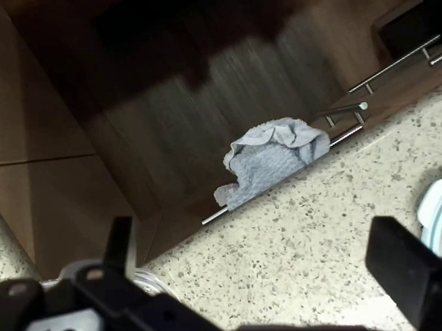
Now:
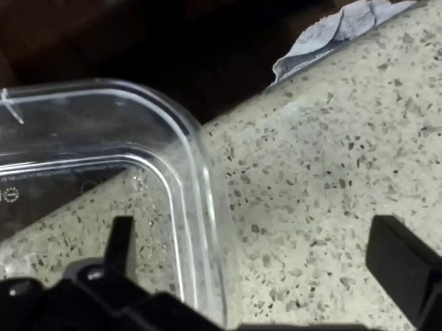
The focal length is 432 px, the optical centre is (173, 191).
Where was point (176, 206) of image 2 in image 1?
hidden
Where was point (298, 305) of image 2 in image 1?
out of view
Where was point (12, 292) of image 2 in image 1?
on the gripper
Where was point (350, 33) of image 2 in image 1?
[280, 140]
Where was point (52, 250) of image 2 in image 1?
hidden
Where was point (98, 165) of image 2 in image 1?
hidden
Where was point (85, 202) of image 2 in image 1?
hidden
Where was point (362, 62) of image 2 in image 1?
[266, 220]
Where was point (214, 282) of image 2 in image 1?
out of view
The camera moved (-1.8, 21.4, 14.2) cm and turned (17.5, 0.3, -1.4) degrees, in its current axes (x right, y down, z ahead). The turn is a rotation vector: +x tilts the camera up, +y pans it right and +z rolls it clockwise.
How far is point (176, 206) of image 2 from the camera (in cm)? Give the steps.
In image 1: hidden, so can't triangulate
Estimated depth ≈ 21.4 cm
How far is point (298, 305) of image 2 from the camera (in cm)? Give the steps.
In image 1: out of view, so can't triangulate
Estimated depth ≈ 20.4 cm
